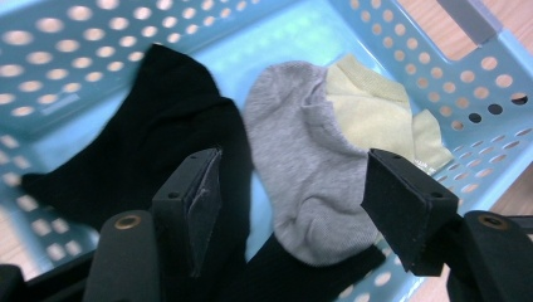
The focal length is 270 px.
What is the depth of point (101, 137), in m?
0.169
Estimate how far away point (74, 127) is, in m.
0.187
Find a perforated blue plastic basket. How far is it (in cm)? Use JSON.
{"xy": [74, 42], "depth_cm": 15.0}
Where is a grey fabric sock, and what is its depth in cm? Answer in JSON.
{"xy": [309, 164], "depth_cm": 19.2}
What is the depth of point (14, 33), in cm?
12.9
